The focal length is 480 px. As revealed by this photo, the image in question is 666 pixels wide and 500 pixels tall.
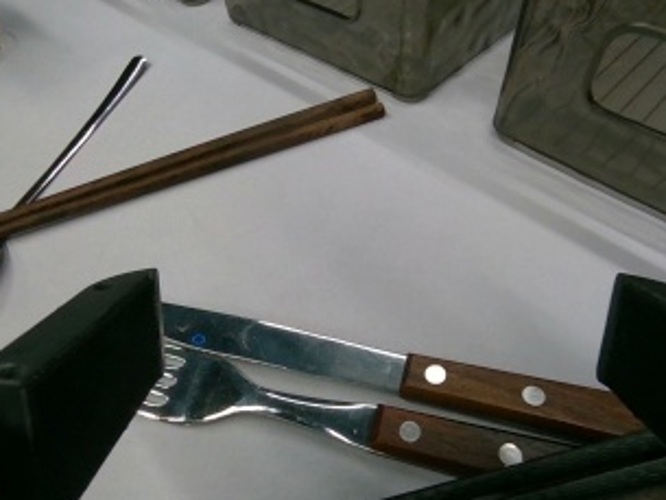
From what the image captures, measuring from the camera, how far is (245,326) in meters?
0.161

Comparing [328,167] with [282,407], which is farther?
[328,167]

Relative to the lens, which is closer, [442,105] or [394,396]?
[394,396]

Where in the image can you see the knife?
[512,394]

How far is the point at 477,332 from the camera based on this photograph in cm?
15.6

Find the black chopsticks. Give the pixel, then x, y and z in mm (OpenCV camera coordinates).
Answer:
(525, 481), at (49, 59, 120)

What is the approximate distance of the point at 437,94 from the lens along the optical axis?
23.5cm

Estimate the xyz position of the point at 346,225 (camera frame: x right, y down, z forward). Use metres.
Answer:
(0.005, -0.010, 0.189)

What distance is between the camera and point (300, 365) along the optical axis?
15.1 centimetres

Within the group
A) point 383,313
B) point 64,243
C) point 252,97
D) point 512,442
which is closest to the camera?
point 512,442

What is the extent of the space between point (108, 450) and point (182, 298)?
10.7 centimetres

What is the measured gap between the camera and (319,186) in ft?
0.666

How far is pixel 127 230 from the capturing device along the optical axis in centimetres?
19.7

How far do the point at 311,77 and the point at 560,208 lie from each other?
14.2cm

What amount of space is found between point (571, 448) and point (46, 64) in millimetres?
330

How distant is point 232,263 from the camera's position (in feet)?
0.598

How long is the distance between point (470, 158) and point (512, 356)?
0.304 ft

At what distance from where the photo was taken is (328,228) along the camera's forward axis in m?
0.189

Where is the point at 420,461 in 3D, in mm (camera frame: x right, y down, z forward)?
(24, 58, 129)
